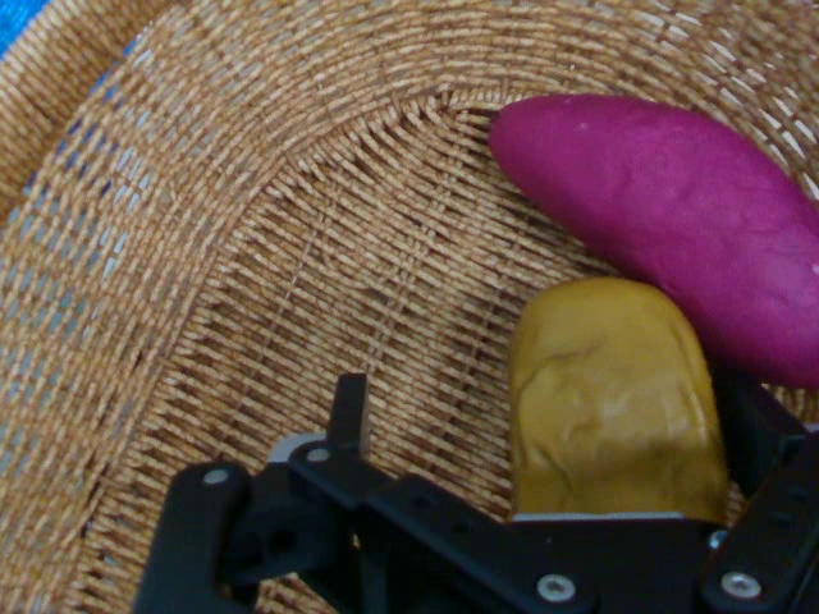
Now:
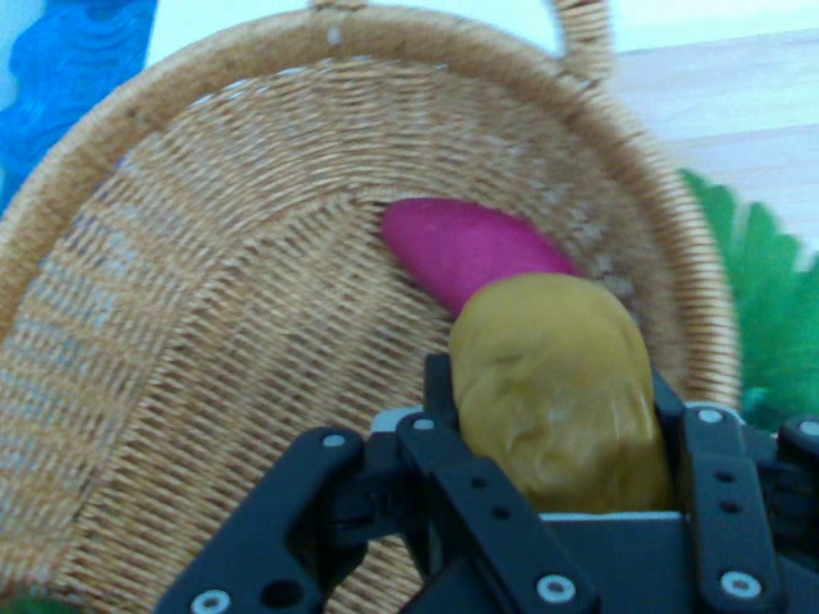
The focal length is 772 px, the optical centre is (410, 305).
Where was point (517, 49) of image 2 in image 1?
out of view
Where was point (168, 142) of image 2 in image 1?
[194, 21]
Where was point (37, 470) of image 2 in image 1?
[30, 469]
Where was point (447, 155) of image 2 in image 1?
[575, 42]
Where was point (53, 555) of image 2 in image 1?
[54, 583]
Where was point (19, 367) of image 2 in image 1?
[1, 332]
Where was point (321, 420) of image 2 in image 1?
[412, 404]
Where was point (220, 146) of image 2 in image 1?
[264, 30]
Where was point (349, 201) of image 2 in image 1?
[439, 109]
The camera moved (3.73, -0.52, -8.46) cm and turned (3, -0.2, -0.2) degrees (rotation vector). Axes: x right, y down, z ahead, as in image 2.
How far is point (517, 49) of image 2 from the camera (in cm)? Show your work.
In image 1: out of view, so can't triangulate
Depth ≈ 26.7 cm
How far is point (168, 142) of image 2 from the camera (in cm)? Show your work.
In image 1: (194, 21)
Lens distortion: small
Corrected for the turn = (194, 21) rotated by (-3, 0.2, 0.2) degrees = (202, 66)
Parallax in y = 66 − 142 = -76 px
Pixels from centre = 66 − 305 = -239 px
Depth = (focal length × move down − pixels from centre × move ahead) / parallax = (772 × (-0.52) − (-239) × (-8.46)) / (-76) = (-401.44 − 2021.94) / (-76) = -2423.38 / (-76) = 31.9 cm
